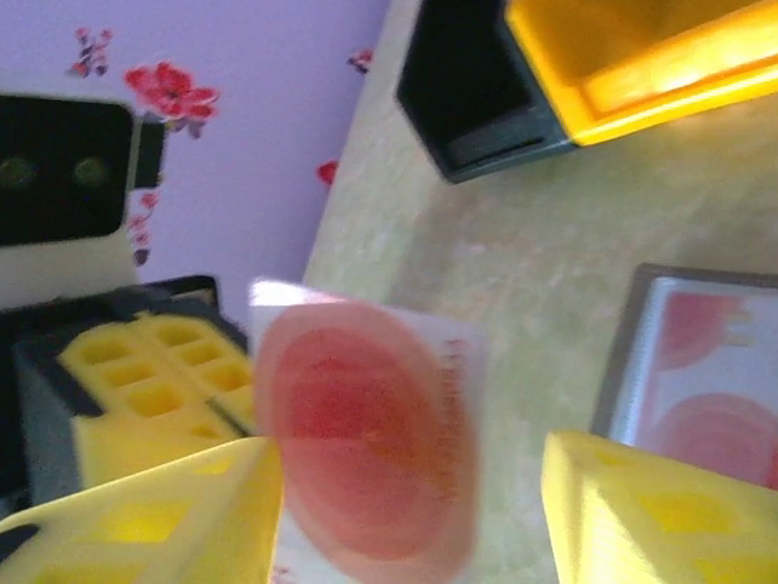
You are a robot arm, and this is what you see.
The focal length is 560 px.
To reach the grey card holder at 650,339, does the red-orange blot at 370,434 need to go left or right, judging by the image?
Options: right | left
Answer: right
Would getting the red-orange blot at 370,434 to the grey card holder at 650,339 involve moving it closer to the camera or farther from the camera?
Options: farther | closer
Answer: farther
